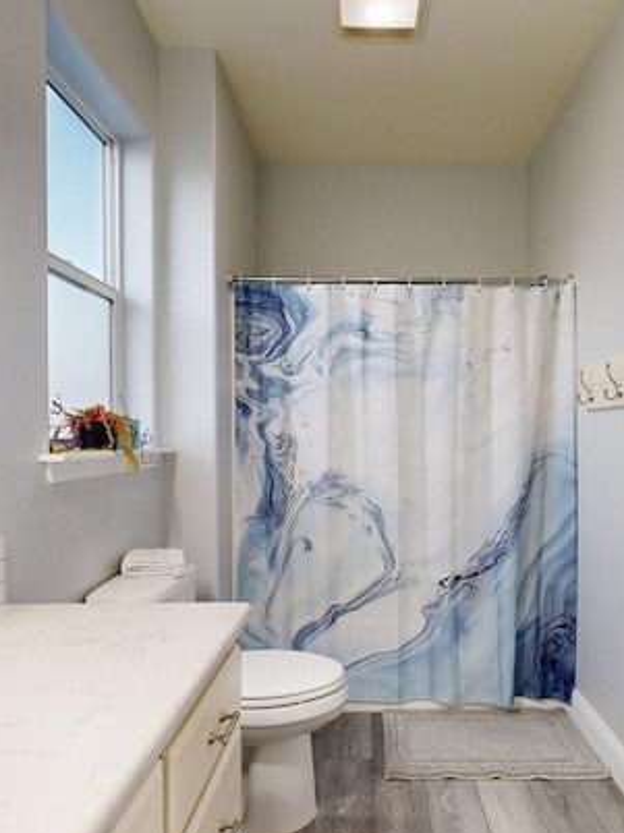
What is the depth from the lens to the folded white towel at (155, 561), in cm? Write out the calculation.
Opposite edges: (119, 565), (190, 565)
Actual span across the view: about 21.4 cm
Span in the image = 190 - 119 = 71 px
Focal length: about 630 px
Distance = focal length * actual span / span in the image = 630 * 21.4 / 71 = 189.9 cm
